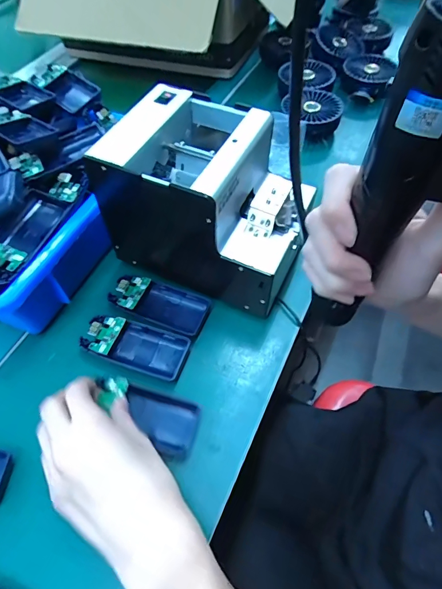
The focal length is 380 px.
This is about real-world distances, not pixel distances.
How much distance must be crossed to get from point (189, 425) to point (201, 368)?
5.5cm

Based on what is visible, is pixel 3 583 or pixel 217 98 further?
pixel 217 98

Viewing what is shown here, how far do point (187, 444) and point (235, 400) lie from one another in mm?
58

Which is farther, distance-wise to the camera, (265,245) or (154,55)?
(154,55)

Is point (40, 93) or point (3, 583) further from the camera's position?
point (40, 93)

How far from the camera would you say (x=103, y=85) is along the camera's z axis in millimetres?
796

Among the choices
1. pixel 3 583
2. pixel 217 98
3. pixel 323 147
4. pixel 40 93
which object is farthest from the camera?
pixel 217 98

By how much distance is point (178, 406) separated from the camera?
1.079 feet

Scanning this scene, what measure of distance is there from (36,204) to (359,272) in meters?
0.313

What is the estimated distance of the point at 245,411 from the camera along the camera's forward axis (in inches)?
13.28

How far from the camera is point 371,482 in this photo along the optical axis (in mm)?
385

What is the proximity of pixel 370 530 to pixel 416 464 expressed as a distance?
3.09 inches

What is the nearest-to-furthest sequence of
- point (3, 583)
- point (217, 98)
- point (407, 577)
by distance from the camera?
1. point (3, 583)
2. point (407, 577)
3. point (217, 98)

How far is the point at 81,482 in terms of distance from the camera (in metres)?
0.234

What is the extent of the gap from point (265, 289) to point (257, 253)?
0.037 meters

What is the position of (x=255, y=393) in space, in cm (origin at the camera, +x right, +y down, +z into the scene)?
(3.2, 9.1, 34.8)

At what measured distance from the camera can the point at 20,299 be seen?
1.060ft

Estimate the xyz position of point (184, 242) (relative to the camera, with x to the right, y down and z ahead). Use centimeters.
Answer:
(-3.9, -5.6, 40.2)

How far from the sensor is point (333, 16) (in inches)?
28.70

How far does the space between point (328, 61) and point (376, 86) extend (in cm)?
9.9

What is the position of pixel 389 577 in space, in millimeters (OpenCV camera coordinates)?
(154, 259, 343)

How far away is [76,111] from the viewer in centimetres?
43.8

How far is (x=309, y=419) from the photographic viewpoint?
1.489ft
